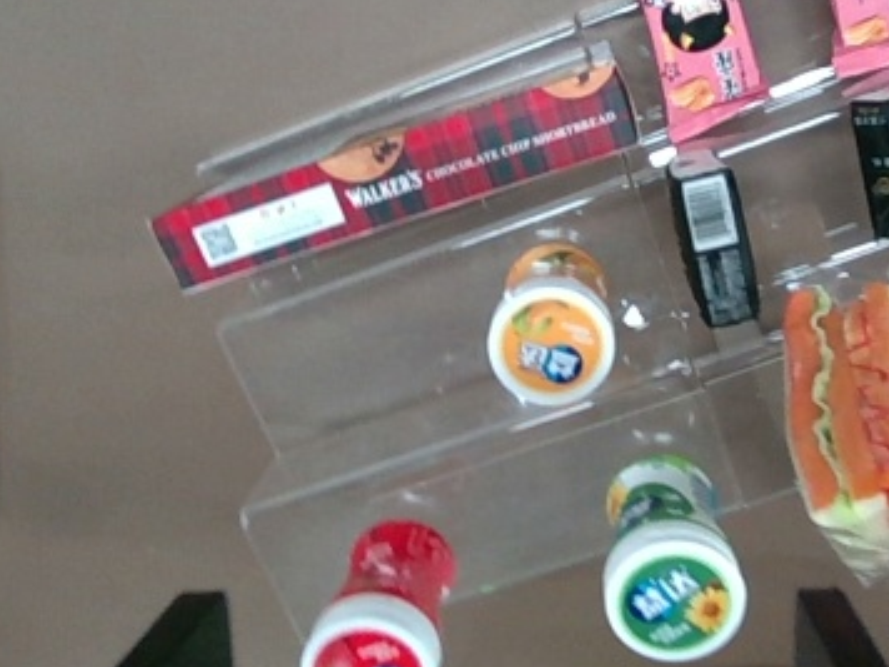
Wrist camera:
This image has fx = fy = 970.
If the arms must not cross, with one working from the image's left and the other from its right, which object goes to the left arm, the sandwich or the red-capped cup @ (375,655)?
=> the red-capped cup
Suppose a gust pushed the green-capped cup @ (672,580) rightward in the camera's view. Would that bring it nearer to the sandwich side to side?
=> yes
Is it accurate to tell a viewer of this photo that the green-capped cup @ (672,580) sits on the right side of the red-capped cup @ (375,655)?
=> yes
